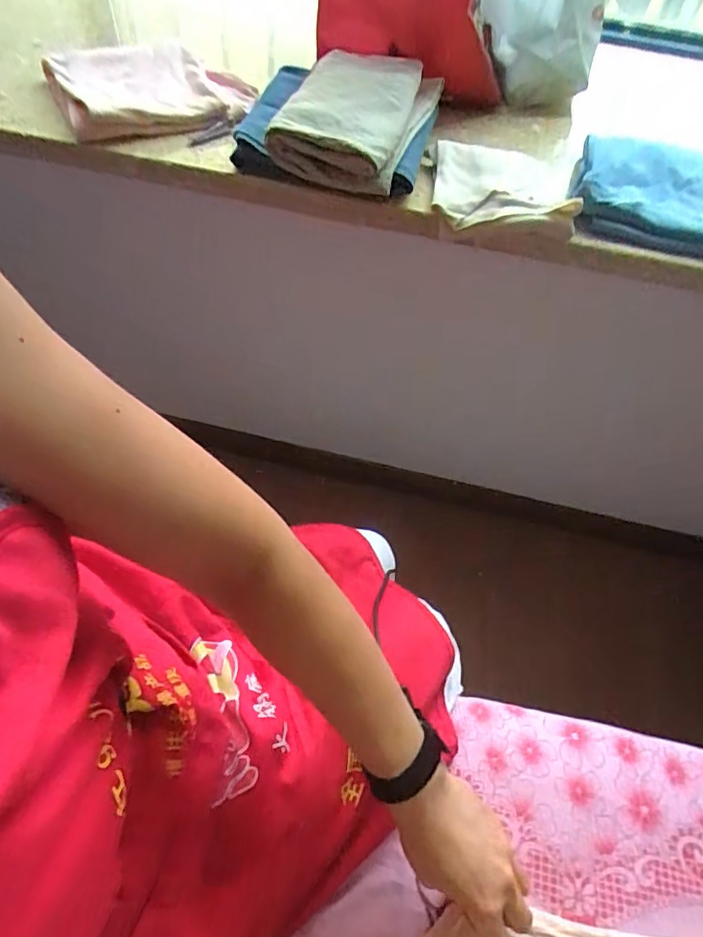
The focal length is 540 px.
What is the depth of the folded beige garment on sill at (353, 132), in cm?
69.5
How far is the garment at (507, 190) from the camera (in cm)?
69.5
